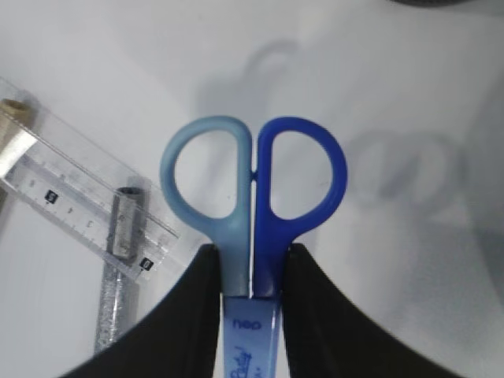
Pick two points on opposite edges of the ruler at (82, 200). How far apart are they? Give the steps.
True size ≈ 4.3 cm
Edge pixels: (62, 229), (113, 157)
Size in the image = √((113 − 62)² + (229 − 157)²) = 88 px
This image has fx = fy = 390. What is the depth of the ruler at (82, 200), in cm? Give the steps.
Depth = focal length × true size / size in the image = 390 × 4.3 / 88 = 19.1 cm
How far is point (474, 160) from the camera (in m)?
0.156
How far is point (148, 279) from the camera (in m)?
0.188
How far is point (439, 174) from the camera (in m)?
0.159
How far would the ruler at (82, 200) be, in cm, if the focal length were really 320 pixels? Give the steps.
Depth = focal length × true size / size in the image = 320 × 4.3 / 88 = 15.6 cm
